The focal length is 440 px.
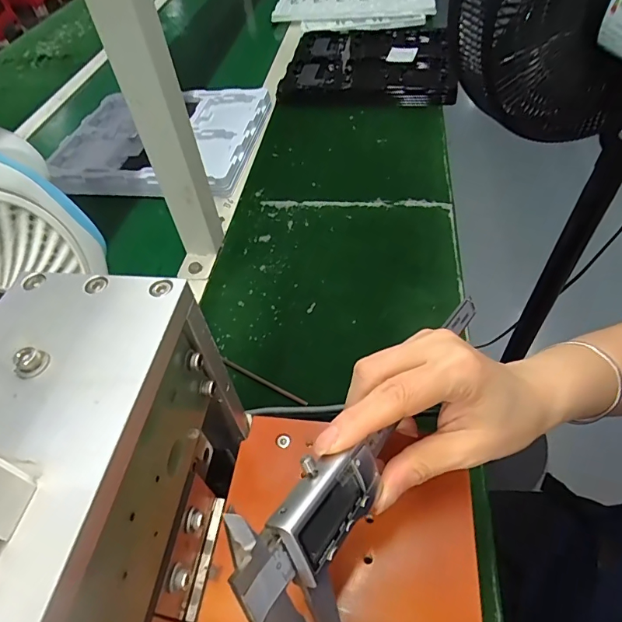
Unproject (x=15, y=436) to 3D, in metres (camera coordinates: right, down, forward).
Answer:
(-0.098, 0.042, 0.146)

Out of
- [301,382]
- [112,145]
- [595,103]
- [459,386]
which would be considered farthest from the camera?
[112,145]

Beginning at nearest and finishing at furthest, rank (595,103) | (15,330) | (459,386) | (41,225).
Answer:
(15,330) → (459,386) → (41,225) → (595,103)

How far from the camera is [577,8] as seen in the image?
51.0cm

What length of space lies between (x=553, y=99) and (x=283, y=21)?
29.77 inches

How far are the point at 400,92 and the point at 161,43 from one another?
1.568ft

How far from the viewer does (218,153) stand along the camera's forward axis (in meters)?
0.661

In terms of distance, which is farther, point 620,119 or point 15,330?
point 620,119

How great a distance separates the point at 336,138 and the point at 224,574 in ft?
2.064

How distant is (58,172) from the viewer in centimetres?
65.0

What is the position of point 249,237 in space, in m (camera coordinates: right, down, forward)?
(-0.079, -0.095, 0.566)

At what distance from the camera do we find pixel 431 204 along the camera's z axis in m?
0.581

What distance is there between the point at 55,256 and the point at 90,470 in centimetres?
28.9

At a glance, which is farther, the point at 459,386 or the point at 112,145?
the point at 112,145

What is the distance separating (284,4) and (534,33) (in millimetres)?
819

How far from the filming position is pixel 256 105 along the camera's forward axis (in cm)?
73.5

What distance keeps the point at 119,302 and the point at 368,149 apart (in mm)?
598

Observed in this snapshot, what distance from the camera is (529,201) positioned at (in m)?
0.924

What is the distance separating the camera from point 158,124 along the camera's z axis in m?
0.421

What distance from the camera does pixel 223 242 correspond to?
1.870 feet

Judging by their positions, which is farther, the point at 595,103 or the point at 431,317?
the point at 595,103

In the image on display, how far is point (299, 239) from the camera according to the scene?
560 mm

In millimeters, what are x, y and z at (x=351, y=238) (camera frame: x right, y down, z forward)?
(52, -92, 554)
